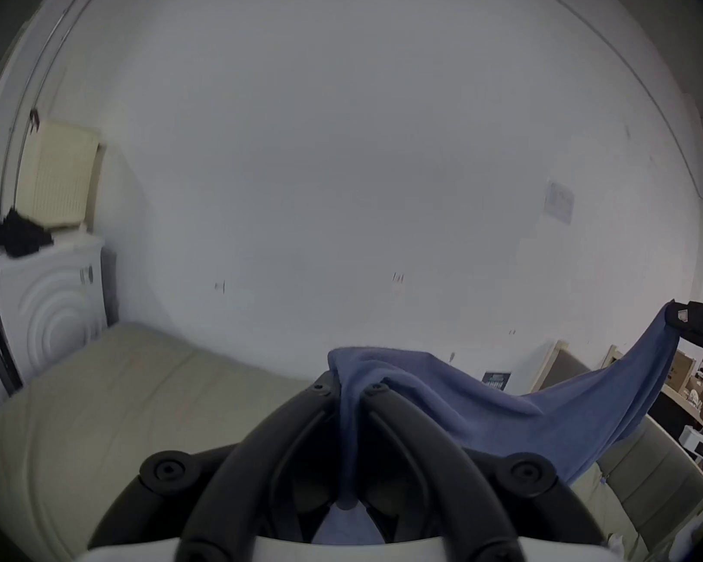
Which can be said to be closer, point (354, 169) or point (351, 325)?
point (354, 169)

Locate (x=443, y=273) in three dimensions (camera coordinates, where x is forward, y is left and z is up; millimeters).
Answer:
(878, -343, 25)

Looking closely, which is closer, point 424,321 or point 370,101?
point 370,101

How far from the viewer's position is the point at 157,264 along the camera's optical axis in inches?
33.04

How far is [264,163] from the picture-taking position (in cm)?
75.9

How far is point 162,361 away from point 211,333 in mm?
256

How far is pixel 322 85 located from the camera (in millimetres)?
689

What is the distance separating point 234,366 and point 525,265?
124.7 cm

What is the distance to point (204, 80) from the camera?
64.7 cm

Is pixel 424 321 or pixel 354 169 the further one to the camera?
pixel 424 321

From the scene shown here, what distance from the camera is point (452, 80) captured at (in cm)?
68.4

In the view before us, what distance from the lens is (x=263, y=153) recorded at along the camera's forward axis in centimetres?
75.0

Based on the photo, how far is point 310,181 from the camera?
782 mm

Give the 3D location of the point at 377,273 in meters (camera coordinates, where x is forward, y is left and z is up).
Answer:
(0.869, -0.091, 0.027)

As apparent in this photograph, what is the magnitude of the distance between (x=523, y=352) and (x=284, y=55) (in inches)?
66.26

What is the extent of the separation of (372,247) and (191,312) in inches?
31.02

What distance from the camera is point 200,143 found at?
725mm

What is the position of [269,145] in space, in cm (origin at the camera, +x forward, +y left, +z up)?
(74.3, 28.8, 47.2)

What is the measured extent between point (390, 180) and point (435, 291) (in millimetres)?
440

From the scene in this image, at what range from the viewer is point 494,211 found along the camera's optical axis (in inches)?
32.39

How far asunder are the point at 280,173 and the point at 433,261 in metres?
0.63
